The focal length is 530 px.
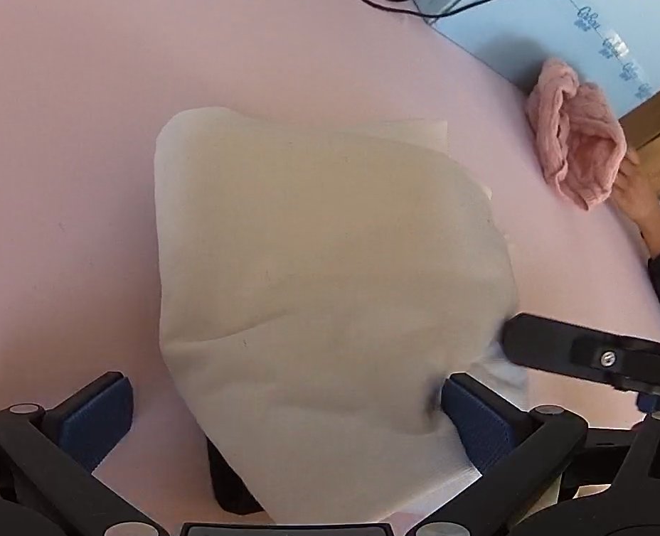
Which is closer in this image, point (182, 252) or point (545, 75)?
point (182, 252)

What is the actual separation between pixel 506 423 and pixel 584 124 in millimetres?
517

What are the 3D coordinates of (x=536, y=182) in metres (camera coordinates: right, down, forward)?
(0.209, -0.084, 0.502)

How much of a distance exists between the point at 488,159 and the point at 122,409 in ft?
1.27

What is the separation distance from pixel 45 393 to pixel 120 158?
9.6cm

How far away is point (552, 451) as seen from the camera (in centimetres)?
8.3

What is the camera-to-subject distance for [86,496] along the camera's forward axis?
0.07 m

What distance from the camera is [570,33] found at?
0.56 m

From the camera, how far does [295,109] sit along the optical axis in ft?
0.92

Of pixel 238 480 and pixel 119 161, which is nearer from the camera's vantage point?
pixel 238 480

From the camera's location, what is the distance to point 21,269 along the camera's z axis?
0.15m

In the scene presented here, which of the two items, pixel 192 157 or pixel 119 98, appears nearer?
pixel 192 157

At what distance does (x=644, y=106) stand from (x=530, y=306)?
818 mm

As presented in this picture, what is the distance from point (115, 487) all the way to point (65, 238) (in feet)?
0.27

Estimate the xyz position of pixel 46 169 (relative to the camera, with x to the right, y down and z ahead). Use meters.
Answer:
(-0.099, -0.034, 0.165)

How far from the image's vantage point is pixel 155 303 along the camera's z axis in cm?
17.3

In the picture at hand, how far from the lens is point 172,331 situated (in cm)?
13.9

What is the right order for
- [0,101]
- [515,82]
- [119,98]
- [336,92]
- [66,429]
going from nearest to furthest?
[66,429], [0,101], [119,98], [336,92], [515,82]

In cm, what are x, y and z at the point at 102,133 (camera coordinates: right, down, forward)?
(-8.8, -5.3, 18.9)

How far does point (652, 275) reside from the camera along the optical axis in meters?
0.72

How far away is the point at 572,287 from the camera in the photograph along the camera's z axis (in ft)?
1.44

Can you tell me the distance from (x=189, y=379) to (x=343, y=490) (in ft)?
0.17

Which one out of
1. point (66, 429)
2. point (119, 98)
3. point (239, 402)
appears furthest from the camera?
point (119, 98)
